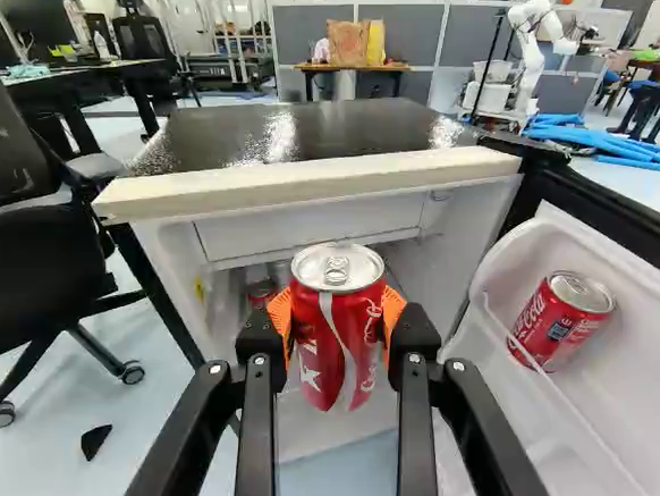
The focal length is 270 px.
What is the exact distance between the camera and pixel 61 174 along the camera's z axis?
0.79 m

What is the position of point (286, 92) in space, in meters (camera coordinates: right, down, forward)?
(-0.512, -1.825, 3.198)

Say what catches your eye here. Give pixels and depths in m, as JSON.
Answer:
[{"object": "brown bag", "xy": [346, 43], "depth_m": 2.167}]

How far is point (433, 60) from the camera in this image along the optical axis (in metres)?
2.73

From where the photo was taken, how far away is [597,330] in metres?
0.23

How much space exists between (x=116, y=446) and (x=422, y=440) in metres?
1.05

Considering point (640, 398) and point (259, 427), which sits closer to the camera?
point (259, 427)

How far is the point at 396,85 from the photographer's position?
8.545ft

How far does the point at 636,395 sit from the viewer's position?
20.5cm

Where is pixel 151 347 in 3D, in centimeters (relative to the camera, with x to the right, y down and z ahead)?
(-66.0, 37.0, 100.7)

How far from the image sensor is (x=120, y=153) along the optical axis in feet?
8.83

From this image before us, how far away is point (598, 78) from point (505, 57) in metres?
1.21

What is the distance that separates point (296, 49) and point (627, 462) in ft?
11.48

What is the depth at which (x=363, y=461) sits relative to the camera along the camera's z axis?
2.364ft

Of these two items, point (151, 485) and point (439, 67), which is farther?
point (439, 67)

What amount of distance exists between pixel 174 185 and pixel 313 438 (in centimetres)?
74.6

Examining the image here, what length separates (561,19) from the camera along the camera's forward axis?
100.78 inches

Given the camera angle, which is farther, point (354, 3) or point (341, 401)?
point (354, 3)
